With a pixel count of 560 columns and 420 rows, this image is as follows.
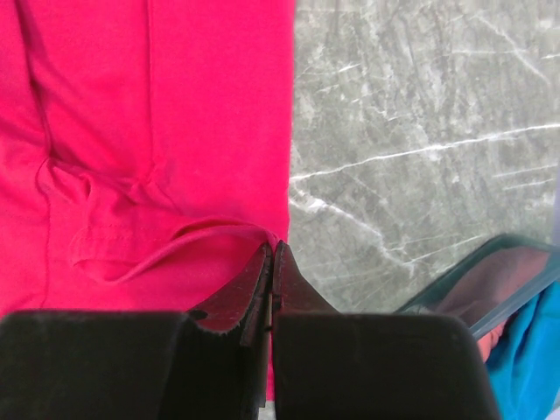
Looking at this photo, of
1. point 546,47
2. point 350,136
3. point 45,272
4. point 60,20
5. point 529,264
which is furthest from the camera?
point 529,264

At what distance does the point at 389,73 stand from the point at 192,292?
0.221 meters

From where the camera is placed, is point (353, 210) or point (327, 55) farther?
point (353, 210)

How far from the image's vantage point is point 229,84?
21.8 centimetres

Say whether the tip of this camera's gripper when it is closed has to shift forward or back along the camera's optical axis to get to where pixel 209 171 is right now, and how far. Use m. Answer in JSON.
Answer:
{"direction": "forward", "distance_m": 0.087}

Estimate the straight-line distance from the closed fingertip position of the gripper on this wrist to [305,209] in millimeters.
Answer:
137

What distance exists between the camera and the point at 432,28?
25.7cm

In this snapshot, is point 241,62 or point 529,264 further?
point 529,264

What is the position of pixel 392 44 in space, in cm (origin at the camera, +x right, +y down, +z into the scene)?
(7.8, -12.1, 25.2)

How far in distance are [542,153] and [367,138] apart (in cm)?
21.2

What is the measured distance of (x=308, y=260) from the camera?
30.5cm

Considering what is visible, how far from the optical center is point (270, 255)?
12.8cm

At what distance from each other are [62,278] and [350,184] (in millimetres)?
222

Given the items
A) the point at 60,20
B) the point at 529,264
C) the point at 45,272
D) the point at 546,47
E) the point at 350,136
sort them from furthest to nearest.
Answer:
the point at 529,264 > the point at 546,47 > the point at 350,136 > the point at 45,272 > the point at 60,20

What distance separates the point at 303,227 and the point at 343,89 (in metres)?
0.113

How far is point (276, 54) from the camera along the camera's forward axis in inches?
8.65

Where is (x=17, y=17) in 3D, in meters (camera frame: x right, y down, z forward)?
(-0.135, -0.096, 0.171)

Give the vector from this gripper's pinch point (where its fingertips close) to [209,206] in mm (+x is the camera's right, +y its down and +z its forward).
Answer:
(-50, -20, 96)

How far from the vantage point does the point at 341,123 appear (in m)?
0.264

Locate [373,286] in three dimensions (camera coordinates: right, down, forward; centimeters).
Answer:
(8.7, 7.9, 34.7)

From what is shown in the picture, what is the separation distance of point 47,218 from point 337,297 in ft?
0.811

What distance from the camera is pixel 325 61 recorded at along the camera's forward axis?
9.48 inches

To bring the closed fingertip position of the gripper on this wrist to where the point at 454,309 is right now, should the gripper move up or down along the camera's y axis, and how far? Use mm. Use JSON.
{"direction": "down", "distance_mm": 80}

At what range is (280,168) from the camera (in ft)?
0.832

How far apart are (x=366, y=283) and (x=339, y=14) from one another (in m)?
0.237

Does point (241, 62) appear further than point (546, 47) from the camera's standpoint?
No

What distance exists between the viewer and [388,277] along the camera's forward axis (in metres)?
0.349
